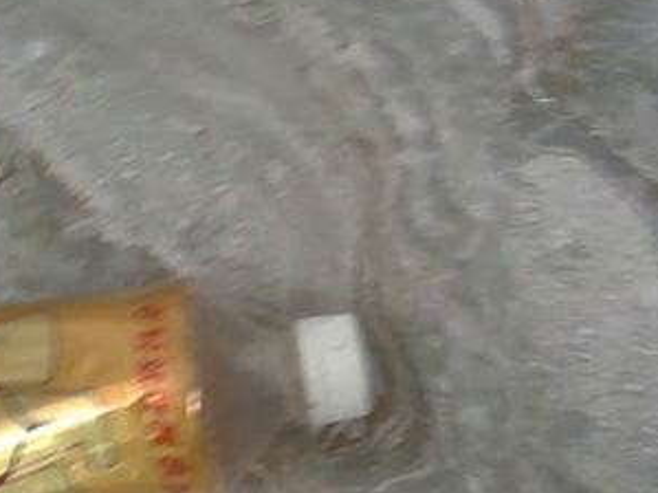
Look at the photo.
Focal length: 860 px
Query: To put a marker next to the bottle at x=106, y=408 on the side farthest from the white cap at x=337, y=375, should it go on the right or left of the bottle at x=106, y=408 in the photo?
Result: left
Query: Picture this frame reflected across its horizontal center line. On which side of the white cap at x=337, y=375, right or left, does the bottle at x=106, y=408 land?
Result: left
